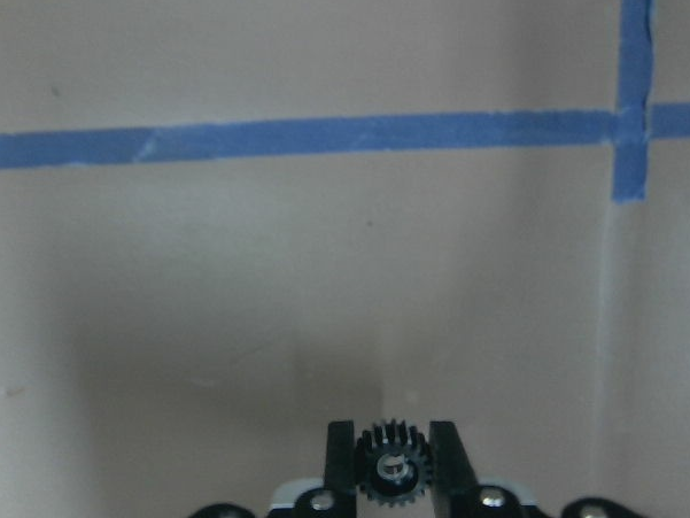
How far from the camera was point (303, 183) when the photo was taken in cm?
15.6

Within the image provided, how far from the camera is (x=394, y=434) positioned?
0.489 feet

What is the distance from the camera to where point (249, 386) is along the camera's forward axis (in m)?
0.169

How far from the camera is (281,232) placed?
0.159m

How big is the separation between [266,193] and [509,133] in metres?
0.072

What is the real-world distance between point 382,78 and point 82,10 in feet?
0.279

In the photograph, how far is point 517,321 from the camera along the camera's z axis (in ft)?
0.538

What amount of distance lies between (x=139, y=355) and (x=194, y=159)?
0.064m

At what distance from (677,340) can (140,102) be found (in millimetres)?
177

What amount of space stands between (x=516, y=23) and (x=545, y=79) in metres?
0.018

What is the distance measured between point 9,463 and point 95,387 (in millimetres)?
41

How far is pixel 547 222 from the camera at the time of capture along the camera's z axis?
158mm

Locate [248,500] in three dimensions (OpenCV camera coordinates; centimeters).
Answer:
(-3.2, 8.0, 17.6)

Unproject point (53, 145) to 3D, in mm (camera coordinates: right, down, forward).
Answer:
(-84, -33, 155)

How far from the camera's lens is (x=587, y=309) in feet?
0.536

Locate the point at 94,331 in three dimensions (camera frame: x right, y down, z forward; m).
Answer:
(-0.077, 0.022, 0.165)

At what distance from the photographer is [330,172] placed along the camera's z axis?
0.511 ft

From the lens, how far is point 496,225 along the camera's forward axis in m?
0.158
